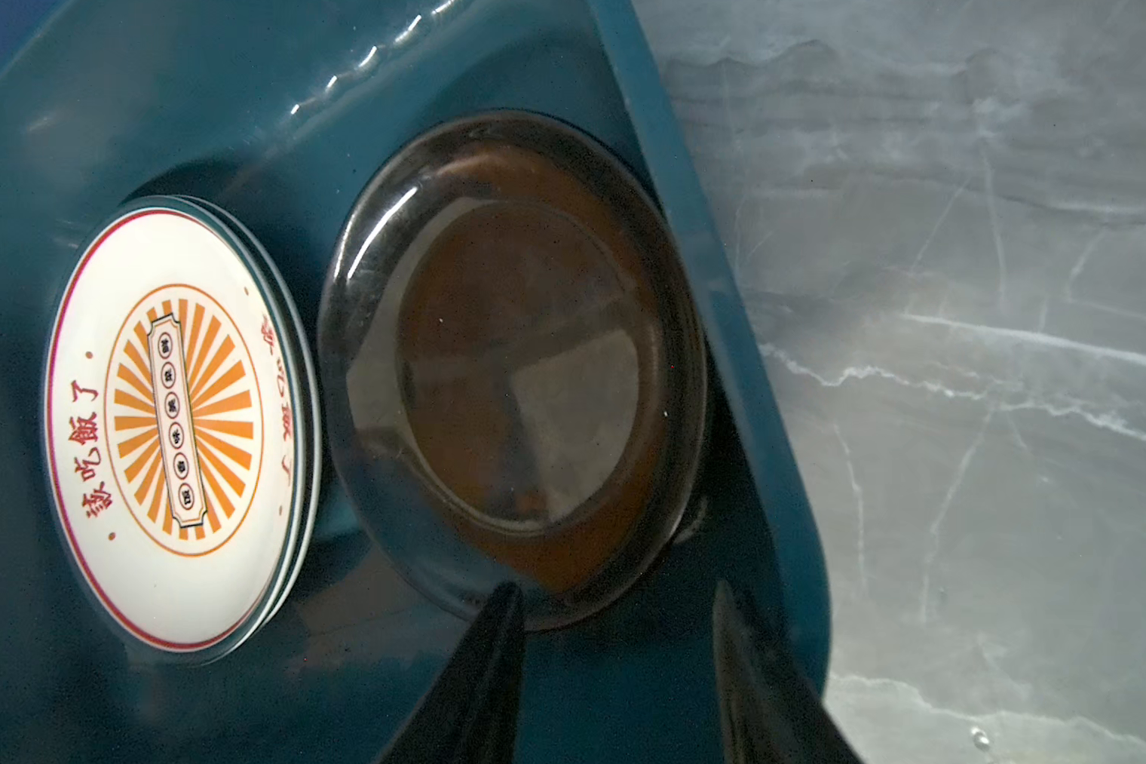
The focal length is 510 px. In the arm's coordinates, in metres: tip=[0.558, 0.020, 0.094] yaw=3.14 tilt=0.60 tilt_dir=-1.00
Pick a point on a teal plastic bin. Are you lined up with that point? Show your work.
Teal plastic bin: pixel (302, 36)
Spot straight below the gripper: (671, 522)
Gap right in the picture ≈ -0.136 m
Gap up in the picture ≈ 0.149 m
Picture right, in the arm's axes = (cos(yaw), sin(yaw)) = (cos(3.14), sin(3.14)) = (-1.000, 0.002)
Picture up, in the arm's axes = (-sin(yaw), cos(yaw)) = (-0.002, -1.000)
Move = gap right · picture right + gap up · picture up = -0.136 · (-1.000, 0.002) + 0.149 · (-0.002, -1.000) = (0.136, -0.149) m
New position = tip + move = (0.558, 0.020) + (0.136, -0.149) = (0.694, -0.129) m
Length of the move = √(0.136² + (-0.149)²) = 0.202 m
Lined up (within 0.02 m)? 0.202 ≥ 0.02, so no
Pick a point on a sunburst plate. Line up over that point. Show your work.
Sunburst plate: pixel (176, 421)
Spot straight below the gripper: (671, 522)
Gap right in the picture ≈ -0.226 m
Gap up in the picture ≈ 0.012 m
Picture right, in the arm's axes = (cos(yaw), sin(yaw)) = (cos(3.14), sin(3.14)) = (-1.000, 0.002)
Picture up, in the arm's axes = (-sin(yaw), cos(yaw)) = (-0.002, -1.000)
Move = gap right · picture right + gap up · picture up = -0.226 · (-1.000, 0.002) + 0.012 · (-0.002, -1.000) = (0.226, -0.012) m
New position = tip + move = (0.558, 0.020) + (0.226, -0.012) = (0.784, 0.008) m
Length of the move = √(0.226² + (-0.012)²) = 0.226 m
Lined up to begin with (within 0.02 m)? 0.226 ≥ 0.02, so no
